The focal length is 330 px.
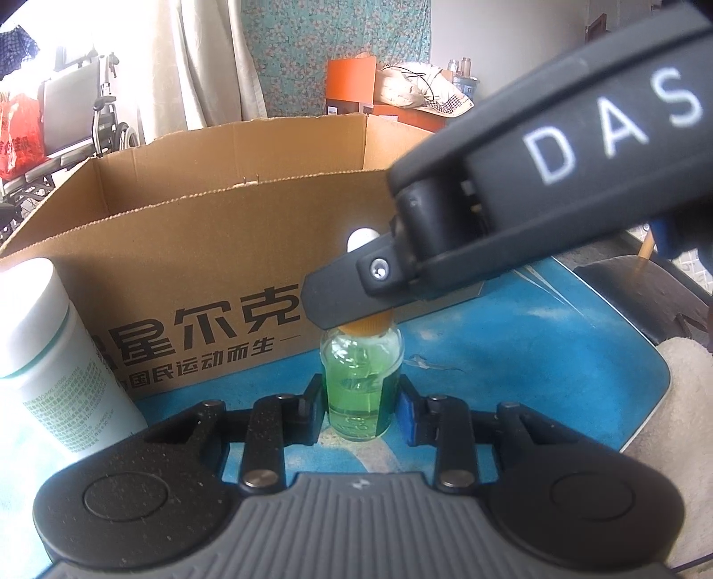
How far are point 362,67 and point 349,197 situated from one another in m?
1.37

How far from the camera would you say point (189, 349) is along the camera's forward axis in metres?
0.16

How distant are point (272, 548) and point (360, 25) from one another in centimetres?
232.5

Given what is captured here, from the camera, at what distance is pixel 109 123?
3.299 ft

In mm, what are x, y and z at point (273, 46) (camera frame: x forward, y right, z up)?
(1433, -483, 1459)

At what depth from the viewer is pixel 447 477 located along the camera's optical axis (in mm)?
60

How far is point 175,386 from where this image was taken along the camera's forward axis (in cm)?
17.5

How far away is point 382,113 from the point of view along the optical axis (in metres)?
1.24

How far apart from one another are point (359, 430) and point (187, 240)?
109mm

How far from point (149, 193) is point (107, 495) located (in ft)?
1.06

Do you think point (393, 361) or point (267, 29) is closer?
point (393, 361)

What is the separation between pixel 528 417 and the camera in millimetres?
84

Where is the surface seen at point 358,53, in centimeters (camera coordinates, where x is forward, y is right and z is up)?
(165.8, 0.6, 157.1)

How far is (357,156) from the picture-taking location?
1.190 ft

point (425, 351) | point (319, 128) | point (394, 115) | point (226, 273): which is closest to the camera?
point (226, 273)

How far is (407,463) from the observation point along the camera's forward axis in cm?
15.6

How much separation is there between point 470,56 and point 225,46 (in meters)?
1.98

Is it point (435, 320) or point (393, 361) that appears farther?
point (435, 320)

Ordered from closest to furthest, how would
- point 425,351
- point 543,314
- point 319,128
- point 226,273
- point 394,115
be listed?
point 226,273 < point 425,351 < point 543,314 < point 319,128 < point 394,115

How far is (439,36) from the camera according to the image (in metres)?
1.76

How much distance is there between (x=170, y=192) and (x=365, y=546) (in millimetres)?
350

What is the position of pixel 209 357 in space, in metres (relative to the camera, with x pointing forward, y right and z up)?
(0.173, -0.084, -0.032)

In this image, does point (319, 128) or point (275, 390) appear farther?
point (319, 128)
